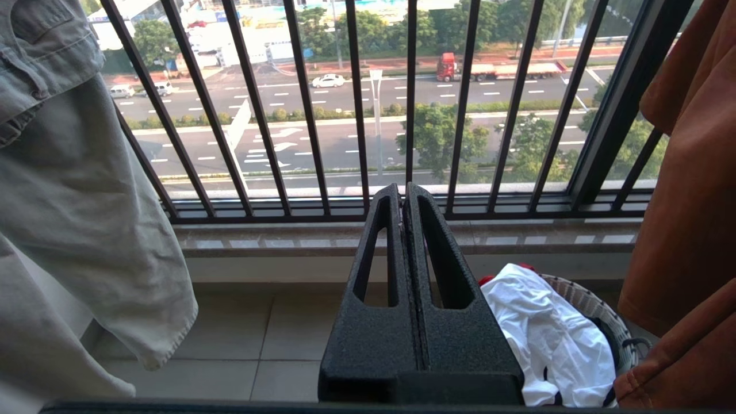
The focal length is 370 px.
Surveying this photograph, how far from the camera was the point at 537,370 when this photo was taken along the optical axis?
0.694m

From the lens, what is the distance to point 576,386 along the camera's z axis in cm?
67.3

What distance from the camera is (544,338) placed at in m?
0.707
